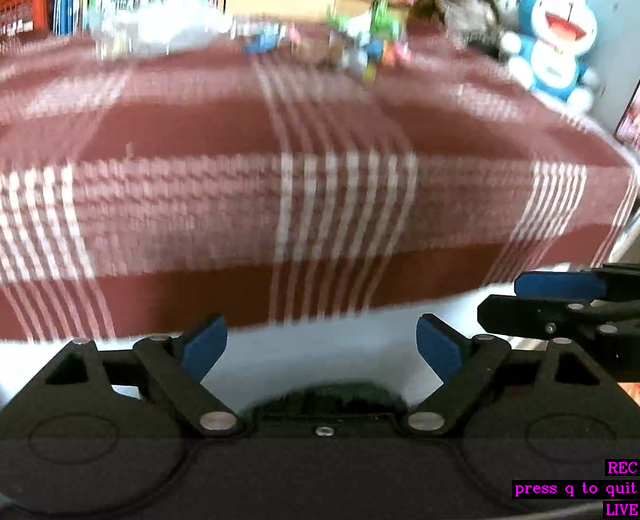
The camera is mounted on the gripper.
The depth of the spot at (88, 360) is 7.9 centimetres.
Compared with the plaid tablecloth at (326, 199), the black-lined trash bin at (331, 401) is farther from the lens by 16.2 centimetres.
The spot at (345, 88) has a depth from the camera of 28.2 centimetres.
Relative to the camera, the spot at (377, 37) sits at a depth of 36.2 centimetres.
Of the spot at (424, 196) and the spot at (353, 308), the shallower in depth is the spot at (424, 196).
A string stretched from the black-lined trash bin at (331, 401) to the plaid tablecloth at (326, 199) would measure 25.0 centimetres.
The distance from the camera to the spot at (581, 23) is 39.5 centimetres.
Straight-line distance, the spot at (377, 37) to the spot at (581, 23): 43.4 centimetres.
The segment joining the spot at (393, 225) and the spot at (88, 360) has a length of 19.7 centimetres.
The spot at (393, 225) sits 23.3 centimetres from the camera.
